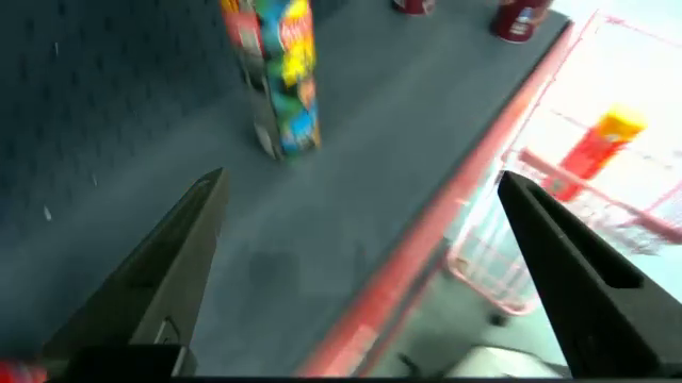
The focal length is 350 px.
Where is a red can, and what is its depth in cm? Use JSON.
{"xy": [513, 30], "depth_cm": 48.1}
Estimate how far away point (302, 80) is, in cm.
30.0
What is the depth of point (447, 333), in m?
1.191
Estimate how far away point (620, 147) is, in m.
0.589
